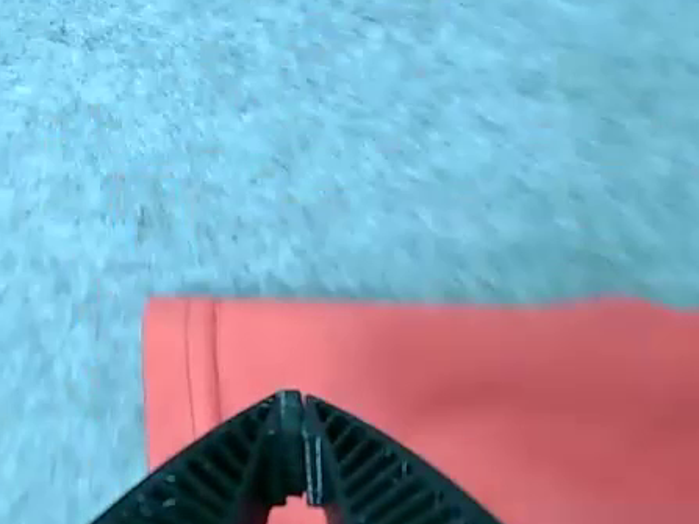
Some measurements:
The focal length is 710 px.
<question>Tell me the distance between the camera and the spot at pixel (387, 158). Answer in millimeters.</question>
<answer>Around 199mm.</answer>
<question>Distance from the spot at pixel (595, 268) to the spot at pixel (387, 158)? Answer in millimeters.</question>
<answer>Looks like 64mm.</answer>
<question>Tell me the distance from the viewpoint to the spot at pixel (254, 68). Answer in millimeters.</question>
<answer>About 203mm from the camera.</answer>
<question>How far from the spot at pixel (691, 193) is the spot at pixel (360, 287)? Answer in millimeters.</question>
<answer>~93mm</answer>
<question>How far away does the spot at pixel (360, 287) sit from the point where this was shot? Answer in millimeters.</question>
<answer>It's about 191mm away.</answer>
<question>What is the Euclidean distance between the spot at pixel (28, 480) and the spot at pixel (254, 68)? Answer in millimeters.</question>
<answer>125mm</answer>
